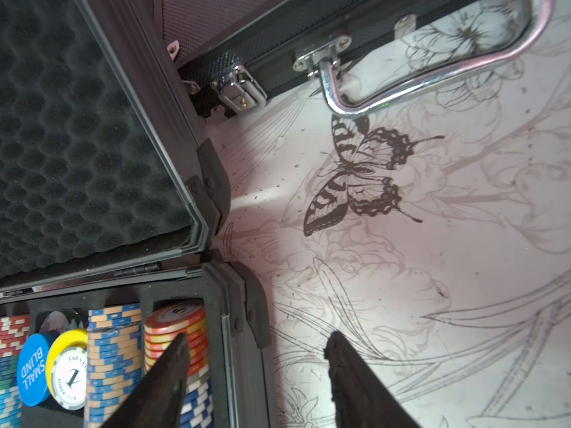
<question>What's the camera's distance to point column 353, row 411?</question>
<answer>8cm.</answer>
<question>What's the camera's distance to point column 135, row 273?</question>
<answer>15cm.</answer>
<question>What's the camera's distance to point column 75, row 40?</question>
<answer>11cm.</answer>
